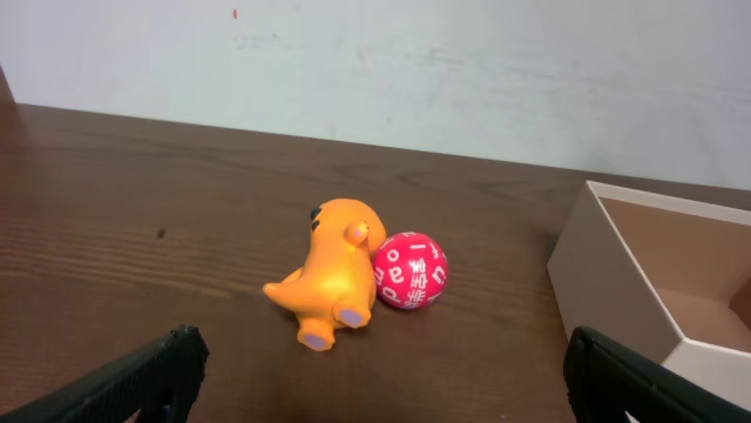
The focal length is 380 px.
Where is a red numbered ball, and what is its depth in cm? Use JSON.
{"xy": [411, 263], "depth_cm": 29.1}
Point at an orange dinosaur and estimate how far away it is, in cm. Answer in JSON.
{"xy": [326, 291], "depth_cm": 25.3}
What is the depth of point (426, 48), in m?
0.531
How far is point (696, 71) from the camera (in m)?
0.539
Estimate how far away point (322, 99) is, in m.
0.575
